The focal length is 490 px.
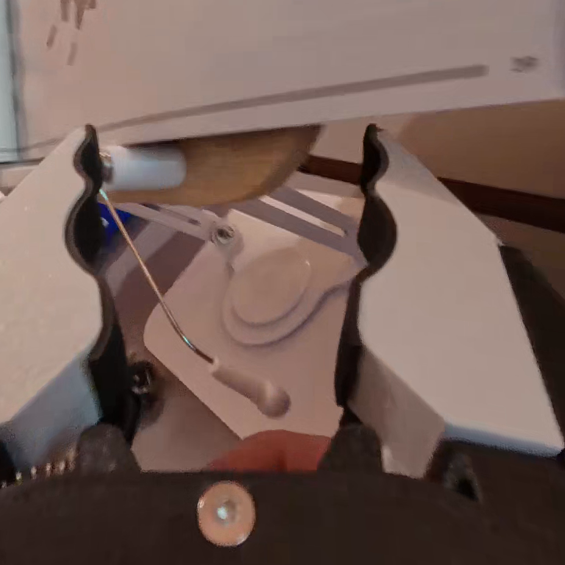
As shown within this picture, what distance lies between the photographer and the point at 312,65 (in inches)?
4.06

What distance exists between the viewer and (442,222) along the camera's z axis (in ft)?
0.321

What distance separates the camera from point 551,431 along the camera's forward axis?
70 millimetres

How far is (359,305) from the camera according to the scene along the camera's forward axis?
0.081 meters

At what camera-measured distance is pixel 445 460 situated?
7.2 centimetres

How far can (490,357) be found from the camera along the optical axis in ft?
0.253

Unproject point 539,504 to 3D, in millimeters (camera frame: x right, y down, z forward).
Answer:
(27, 23, 64)

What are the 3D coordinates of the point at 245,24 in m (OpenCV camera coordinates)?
(-0.009, -0.065, 0.112)

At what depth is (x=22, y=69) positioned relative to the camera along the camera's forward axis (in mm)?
222

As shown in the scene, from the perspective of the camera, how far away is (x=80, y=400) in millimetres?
71

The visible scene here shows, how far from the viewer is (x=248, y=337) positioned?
32.8cm

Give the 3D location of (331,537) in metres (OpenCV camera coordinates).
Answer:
(0.004, 0.023, 0.055)
